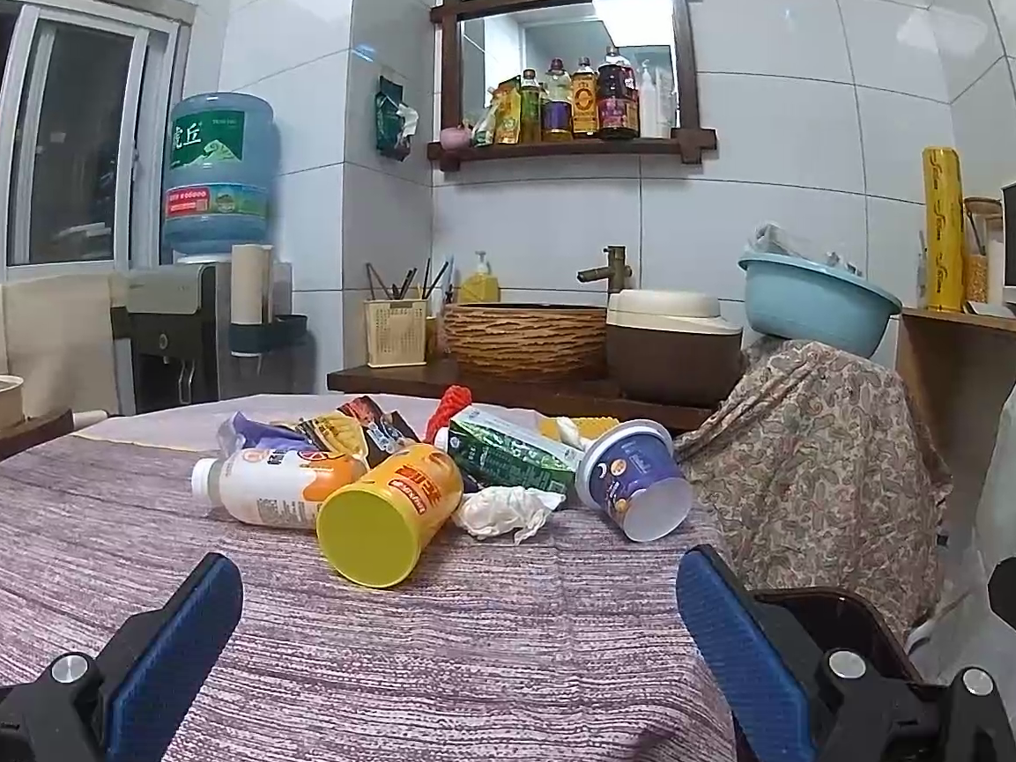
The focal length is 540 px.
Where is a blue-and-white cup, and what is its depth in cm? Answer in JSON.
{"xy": [634, 483], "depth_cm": 38.5}
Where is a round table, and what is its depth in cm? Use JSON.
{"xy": [368, 673], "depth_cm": 24.9}
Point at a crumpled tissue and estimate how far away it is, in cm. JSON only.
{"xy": [509, 511], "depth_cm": 39.2}
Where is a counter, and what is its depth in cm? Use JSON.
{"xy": [529, 387], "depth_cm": 100.1}
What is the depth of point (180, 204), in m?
1.053
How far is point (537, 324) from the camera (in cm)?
99.2
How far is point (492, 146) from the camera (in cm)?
129.4
